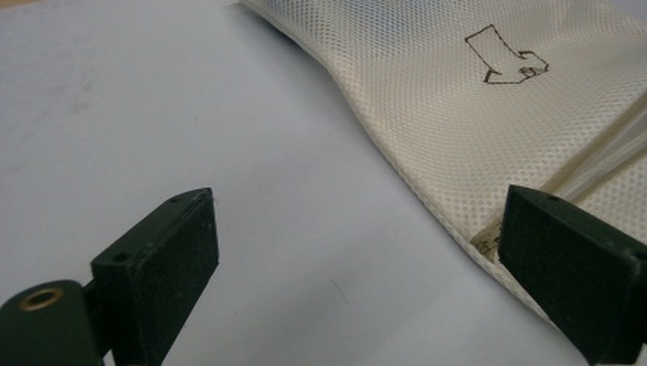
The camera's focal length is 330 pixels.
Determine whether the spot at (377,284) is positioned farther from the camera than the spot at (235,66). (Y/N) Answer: N
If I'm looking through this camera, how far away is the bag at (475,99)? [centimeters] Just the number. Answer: 22.0
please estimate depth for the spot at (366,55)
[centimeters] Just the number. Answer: 21.9
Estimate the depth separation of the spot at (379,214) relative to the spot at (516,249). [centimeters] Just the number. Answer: 8.8
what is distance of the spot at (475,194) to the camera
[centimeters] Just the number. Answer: 17.6
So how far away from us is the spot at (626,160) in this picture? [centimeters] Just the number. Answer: 18.4
